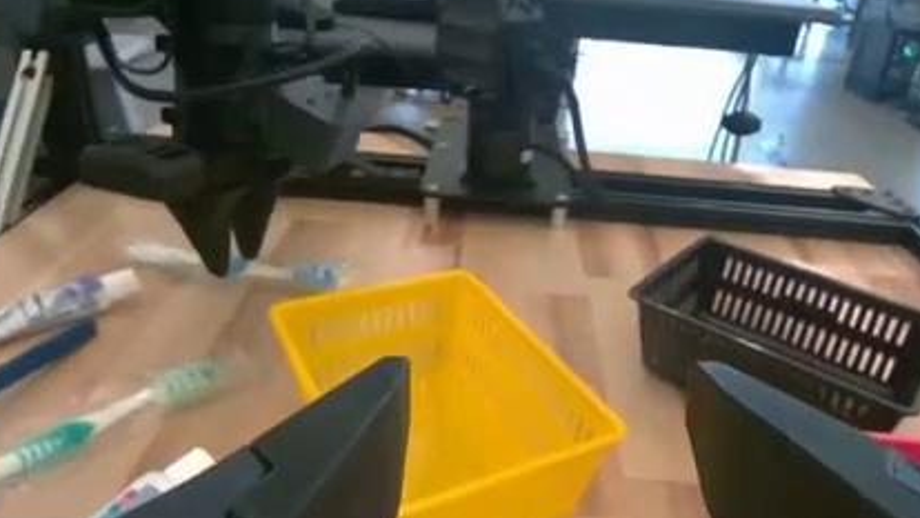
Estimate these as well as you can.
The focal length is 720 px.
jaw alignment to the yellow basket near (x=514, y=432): left: 0.002 meters and down: 0.154 meters
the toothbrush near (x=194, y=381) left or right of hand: left
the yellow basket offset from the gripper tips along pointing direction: 0.218 meters
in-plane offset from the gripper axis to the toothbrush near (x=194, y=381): left: 0.170 meters and down: 0.137 meters
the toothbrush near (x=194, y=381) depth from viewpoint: 0.380 meters
